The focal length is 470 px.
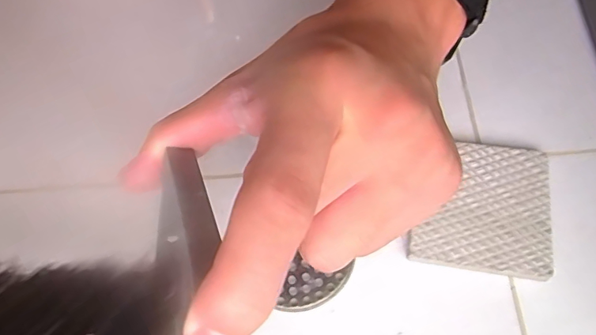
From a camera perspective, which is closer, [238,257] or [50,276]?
[238,257]

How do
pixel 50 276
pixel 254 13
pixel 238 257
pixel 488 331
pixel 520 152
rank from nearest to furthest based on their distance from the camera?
1. pixel 238 257
2. pixel 50 276
3. pixel 488 331
4. pixel 520 152
5. pixel 254 13

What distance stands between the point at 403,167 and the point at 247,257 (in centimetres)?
6.3

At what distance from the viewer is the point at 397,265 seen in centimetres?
28.5

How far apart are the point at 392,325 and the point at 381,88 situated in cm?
17.6

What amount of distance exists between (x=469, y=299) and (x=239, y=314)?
0.21 meters

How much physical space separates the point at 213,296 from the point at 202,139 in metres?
0.09

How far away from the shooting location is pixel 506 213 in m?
0.28

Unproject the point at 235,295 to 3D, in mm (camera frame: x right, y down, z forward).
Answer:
(-14, 29, 108)

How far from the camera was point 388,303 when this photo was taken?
0.28 m

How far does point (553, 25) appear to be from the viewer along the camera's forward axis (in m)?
0.38

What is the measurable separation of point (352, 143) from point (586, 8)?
0.986 ft

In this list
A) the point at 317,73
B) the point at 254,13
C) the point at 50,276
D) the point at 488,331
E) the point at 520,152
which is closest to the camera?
the point at 317,73

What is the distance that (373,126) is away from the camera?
0.454ft

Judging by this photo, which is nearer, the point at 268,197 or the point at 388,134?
the point at 268,197

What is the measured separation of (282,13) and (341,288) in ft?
0.88

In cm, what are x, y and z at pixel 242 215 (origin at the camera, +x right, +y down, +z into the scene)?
(-1.3, 1.1, 11.1)

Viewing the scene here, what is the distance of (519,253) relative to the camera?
274mm

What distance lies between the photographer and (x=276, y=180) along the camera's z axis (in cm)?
11.4

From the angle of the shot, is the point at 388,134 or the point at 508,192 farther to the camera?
the point at 508,192

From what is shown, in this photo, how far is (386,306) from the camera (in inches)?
10.83

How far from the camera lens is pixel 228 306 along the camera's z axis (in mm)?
108

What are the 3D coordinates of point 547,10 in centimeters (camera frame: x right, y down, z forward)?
(20.4, -12.8, 38.5)
